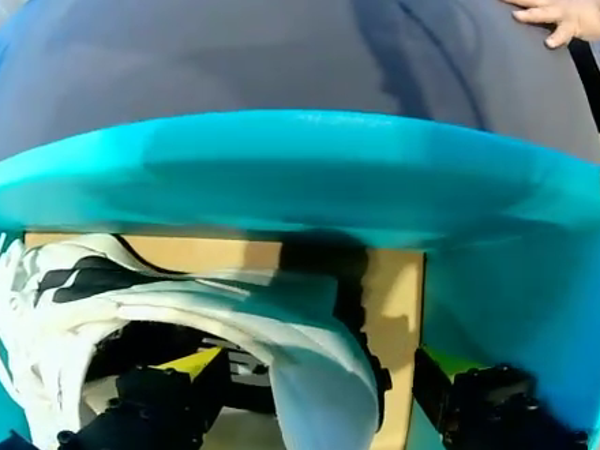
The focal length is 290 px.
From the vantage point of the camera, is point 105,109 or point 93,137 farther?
point 105,109

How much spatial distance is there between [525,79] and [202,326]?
313mm

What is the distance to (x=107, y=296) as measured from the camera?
82 mm

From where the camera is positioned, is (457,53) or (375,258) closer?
(375,258)

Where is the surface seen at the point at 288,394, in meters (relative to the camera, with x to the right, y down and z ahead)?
(-0.003, 0.040, 0.060)

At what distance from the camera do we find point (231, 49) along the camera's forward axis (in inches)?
7.85

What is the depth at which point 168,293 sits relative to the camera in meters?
0.09

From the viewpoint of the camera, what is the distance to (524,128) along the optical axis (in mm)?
178

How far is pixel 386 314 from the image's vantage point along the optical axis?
163 millimetres

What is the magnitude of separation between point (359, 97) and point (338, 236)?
0.12 metres

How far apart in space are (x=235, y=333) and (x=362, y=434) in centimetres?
4.7

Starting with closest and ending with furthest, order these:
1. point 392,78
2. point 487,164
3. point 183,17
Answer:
point 487,164 < point 392,78 < point 183,17

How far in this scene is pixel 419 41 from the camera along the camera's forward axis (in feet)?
0.63

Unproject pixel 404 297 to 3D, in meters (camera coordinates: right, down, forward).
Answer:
(0.063, 0.044, 0.163)

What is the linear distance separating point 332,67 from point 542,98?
20.3 centimetres

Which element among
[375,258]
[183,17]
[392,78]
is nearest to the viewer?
[375,258]

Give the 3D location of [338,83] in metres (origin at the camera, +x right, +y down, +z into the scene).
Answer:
(0.026, -0.102, 0.189)

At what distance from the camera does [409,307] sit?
0.533ft

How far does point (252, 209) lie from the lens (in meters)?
0.08

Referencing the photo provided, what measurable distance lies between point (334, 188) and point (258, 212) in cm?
3.3

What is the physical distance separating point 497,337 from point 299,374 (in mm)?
74

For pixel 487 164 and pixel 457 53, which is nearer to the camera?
pixel 487 164

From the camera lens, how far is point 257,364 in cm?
12.5
